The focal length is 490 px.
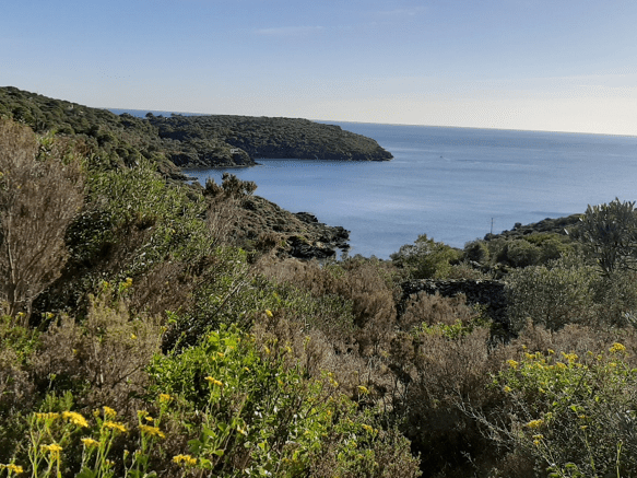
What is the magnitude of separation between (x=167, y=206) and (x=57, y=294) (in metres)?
1.93

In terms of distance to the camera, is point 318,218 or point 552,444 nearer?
point 552,444

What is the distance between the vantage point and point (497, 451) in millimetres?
4291

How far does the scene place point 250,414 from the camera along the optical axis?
3.33 m

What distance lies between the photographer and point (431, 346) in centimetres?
682

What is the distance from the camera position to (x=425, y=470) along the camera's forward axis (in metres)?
4.77

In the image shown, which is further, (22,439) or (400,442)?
(400,442)

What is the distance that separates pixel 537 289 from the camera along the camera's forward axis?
11.0 meters

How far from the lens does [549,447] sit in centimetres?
354

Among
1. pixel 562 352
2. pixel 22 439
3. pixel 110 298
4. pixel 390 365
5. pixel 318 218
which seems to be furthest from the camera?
pixel 318 218

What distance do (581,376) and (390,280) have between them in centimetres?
965

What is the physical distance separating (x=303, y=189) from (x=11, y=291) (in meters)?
71.9

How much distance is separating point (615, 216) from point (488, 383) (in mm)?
2250

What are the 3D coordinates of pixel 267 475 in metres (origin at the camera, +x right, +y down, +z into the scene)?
(-0.28, 1.30, 2.78)

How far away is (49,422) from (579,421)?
362 centimetres

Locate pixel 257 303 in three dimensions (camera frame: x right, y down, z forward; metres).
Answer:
(-0.71, 0.75, 5.76)

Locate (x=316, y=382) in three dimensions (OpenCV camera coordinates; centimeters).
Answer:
(-1, 110, 383)

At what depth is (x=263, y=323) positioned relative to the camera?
16.4 feet

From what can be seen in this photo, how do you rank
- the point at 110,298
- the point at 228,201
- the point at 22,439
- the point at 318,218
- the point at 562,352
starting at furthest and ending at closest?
the point at 318,218, the point at 228,201, the point at 562,352, the point at 110,298, the point at 22,439

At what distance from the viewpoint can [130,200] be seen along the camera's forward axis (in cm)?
541

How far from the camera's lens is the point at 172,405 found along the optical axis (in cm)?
323

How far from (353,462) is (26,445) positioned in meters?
1.96

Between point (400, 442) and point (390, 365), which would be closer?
point (400, 442)
